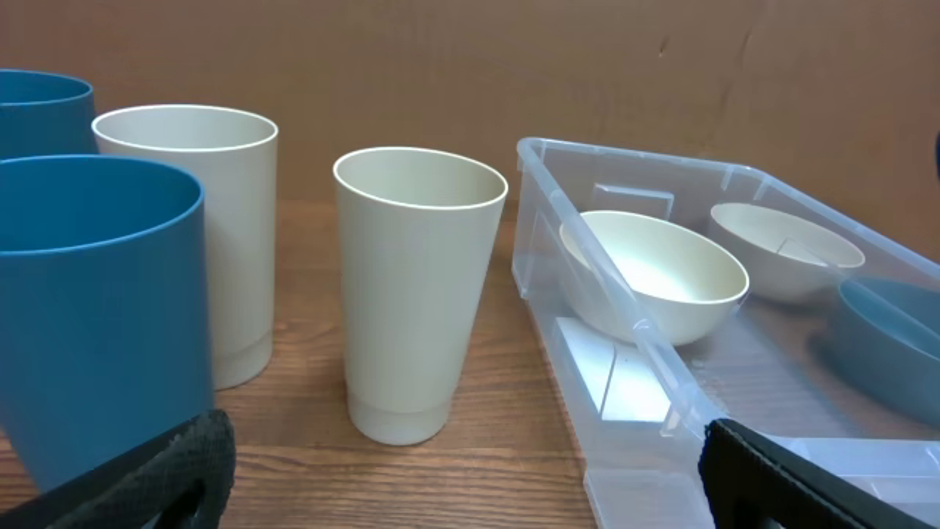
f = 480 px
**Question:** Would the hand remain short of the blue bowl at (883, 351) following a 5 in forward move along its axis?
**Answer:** yes

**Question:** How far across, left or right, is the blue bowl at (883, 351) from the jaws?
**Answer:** 12.7 in right

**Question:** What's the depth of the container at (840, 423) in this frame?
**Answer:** about 14.7 in

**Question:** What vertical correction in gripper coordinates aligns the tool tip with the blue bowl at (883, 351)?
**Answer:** 5.9 in down

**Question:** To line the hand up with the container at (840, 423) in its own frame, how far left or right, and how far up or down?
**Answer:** 11.5 in right / 8.1 in down

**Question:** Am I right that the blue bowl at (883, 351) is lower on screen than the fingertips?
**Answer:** no

